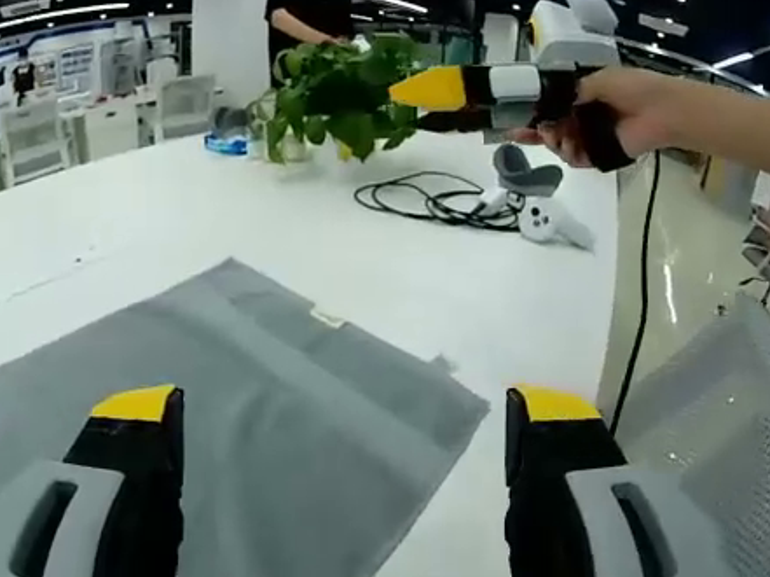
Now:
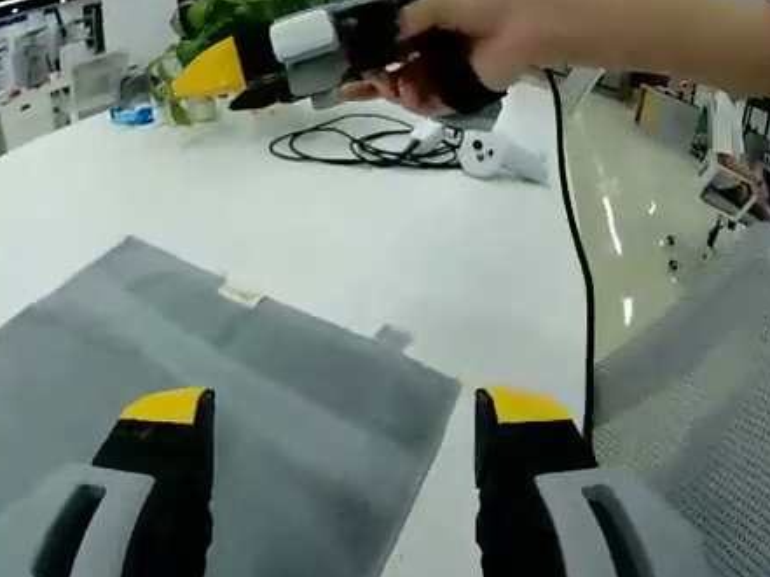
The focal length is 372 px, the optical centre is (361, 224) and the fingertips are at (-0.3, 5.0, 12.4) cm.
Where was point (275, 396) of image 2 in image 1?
[347, 395]
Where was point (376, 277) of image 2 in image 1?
[437, 316]
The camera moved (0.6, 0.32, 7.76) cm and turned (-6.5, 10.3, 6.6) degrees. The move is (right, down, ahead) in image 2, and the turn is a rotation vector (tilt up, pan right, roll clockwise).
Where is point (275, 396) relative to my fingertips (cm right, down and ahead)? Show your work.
In image 1: (347, 395)
Lens distortion: large, but it mostly cancels out here
Without the rotation = (347, 395) rotated by (6.5, -10.3, -6.6) degrees = (298, 353)
Disparity in y = 353 - 396 = -43 px
Pixels from centre = 353 - 224 = 129 px
Depth = (focal length * move down - pixels from centre * move ahead) / disparity = (372 * 0.32 - 129 * 7.76) / (-43) = (119.04 - 1001.04) / (-43) = -882 / (-43) = 20.5 cm
Right of the camera: about -5.3 cm
Down from the camera: about 10.4 cm
Offset = (right, down, depth) - fingertips = (-5.3, 10.4, 20.5) - (-0.3, 5.0, 12.4) = (-5.0, 5.4, 8.1) cm
Between the fingers? no
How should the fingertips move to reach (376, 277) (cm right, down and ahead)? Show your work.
In image 1: (437, 316)
Lens distortion: too large to triangulate
Depth: about 31.3 cm
Right of the camera = (x - centre x) * depth / focal length = (376 - 361) * 31.3 / 372 = 1.3 cm
Down from the camera = (y - centre y) * depth / focal length = (277 - 224) * 31.3 / 372 = 4.5 cm
Offset = (right, down, depth) - fingertips = (1.3, 4.5, 31.3) - (-0.3, 5.0, 12.4) = (1.6, -0.5, 18.9) cm
Between the fingers? no
